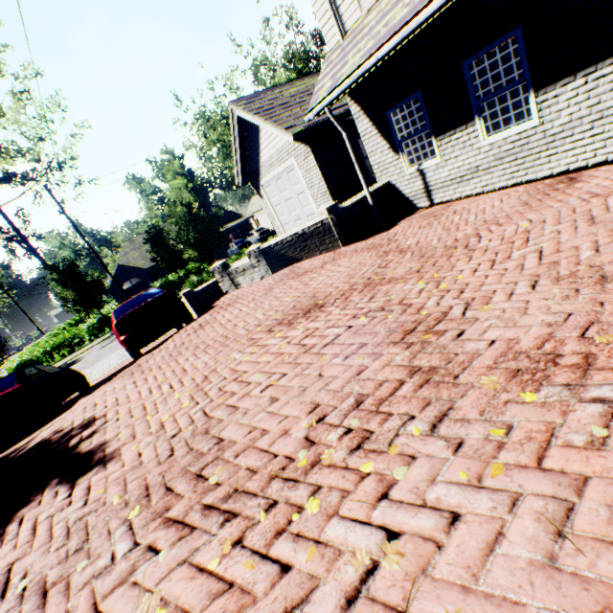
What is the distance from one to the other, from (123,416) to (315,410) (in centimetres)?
345

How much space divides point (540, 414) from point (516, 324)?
3.41ft

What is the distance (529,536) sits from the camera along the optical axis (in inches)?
55.3

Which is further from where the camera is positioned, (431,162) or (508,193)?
(431,162)

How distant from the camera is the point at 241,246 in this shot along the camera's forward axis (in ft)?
109

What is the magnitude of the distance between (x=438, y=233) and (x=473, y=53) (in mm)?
3380

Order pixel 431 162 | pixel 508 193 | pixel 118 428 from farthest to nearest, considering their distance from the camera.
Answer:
pixel 431 162 → pixel 508 193 → pixel 118 428

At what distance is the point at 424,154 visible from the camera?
788cm

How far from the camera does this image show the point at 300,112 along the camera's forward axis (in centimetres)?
1081

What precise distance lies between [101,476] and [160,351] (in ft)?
12.8

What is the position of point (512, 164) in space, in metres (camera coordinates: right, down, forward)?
(4.21, -2.90, 6.25)

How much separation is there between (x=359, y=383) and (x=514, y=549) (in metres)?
1.58

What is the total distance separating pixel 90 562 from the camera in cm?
233

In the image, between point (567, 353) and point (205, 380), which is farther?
point (205, 380)

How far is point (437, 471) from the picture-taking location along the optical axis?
184 centimetres

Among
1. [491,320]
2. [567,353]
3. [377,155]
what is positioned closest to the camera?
[567,353]

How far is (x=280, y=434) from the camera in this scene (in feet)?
8.82

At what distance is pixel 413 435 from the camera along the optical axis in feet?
7.00

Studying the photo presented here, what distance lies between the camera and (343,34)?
7391 mm

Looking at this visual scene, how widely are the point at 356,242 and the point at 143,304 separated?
5.86 m

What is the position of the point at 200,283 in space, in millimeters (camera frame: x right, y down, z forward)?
(-5795, -1285, 16781)

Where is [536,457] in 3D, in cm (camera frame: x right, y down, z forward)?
(127, 83, 169)
